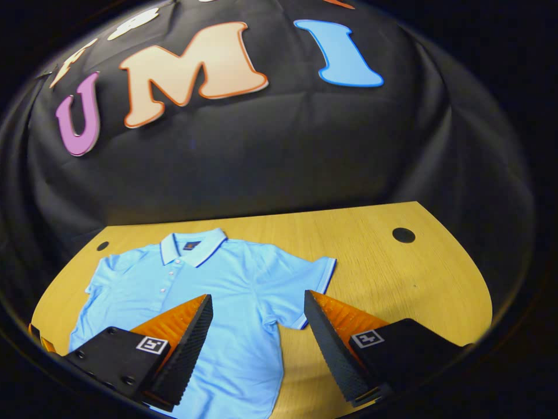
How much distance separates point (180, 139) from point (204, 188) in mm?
156

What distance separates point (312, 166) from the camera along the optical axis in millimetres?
440

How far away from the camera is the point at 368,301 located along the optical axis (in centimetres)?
23.2

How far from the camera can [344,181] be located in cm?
46.8

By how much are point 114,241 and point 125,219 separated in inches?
3.96

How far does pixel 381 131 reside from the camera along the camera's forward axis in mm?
388

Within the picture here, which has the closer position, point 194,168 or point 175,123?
point 175,123

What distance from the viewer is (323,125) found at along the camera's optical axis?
382 millimetres

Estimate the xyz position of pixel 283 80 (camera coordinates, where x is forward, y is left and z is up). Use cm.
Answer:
(31.8, -2.0, 32.2)

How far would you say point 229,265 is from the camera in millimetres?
330

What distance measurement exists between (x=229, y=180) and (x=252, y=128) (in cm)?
15.3

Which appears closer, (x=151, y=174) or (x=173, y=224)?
(x=151, y=174)

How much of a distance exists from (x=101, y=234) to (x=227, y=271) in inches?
22.52

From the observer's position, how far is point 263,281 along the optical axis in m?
0.29

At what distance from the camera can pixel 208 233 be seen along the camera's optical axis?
0.43 meters

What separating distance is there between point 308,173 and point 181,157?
31.9 cm

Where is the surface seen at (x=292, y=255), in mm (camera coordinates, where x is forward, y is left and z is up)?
(349, -28, -101)

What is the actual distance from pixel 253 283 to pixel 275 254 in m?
0.09

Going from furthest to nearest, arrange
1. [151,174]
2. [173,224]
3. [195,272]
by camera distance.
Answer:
[173,224]
[151,174]
[195,272]

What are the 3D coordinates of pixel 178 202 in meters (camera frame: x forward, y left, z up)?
(0.464, 0.277, 0.025)

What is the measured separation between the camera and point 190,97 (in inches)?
12.33

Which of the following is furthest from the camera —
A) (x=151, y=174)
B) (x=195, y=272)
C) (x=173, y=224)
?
(x=173, y=224)
